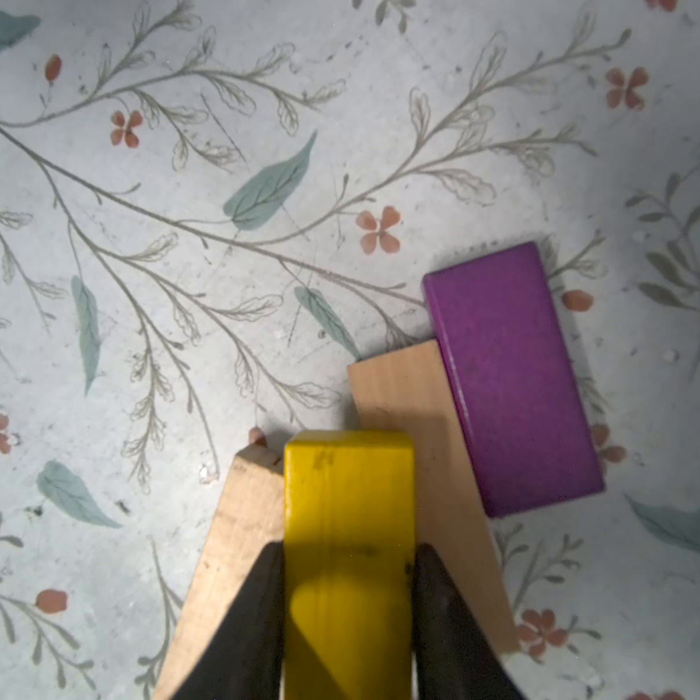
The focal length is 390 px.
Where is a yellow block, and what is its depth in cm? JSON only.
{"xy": [349, 472], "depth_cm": 8.4}
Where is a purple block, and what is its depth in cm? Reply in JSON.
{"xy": [505, 356], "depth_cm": 9.5}
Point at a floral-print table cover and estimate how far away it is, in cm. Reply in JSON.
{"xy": [139, 210], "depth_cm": 12.1}
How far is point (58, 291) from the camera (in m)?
0.124
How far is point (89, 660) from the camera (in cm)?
12.1
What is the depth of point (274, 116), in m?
0.116
